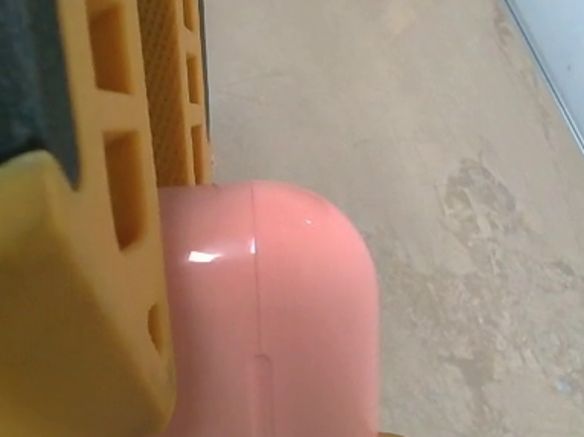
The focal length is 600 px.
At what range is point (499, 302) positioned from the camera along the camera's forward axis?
438 millimetres

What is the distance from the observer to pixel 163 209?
0.222 feet

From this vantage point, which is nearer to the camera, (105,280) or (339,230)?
(105,280)

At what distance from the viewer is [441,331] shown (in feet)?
1.311

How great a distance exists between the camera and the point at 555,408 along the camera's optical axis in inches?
16.70

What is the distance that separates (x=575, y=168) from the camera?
55.8 centimetres

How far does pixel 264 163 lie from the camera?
1.249ft

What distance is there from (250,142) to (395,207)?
4.44 inches

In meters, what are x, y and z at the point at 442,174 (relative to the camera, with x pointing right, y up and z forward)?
(0.110, 0.032, 0.464)

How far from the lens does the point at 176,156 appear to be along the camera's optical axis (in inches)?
3.31

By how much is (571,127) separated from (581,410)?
274 millimetres

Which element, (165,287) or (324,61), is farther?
(324,61)

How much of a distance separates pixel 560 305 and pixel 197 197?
45.7cm

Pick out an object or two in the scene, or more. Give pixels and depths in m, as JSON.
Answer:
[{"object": "charging case", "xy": [261, 392], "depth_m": 0.067}]

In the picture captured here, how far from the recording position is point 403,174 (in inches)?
17.38

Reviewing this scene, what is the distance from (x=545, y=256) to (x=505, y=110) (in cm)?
13.3

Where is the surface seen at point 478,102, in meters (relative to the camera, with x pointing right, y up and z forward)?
(0.151, 0.095, 0.524)

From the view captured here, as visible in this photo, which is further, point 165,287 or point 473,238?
point 473,238
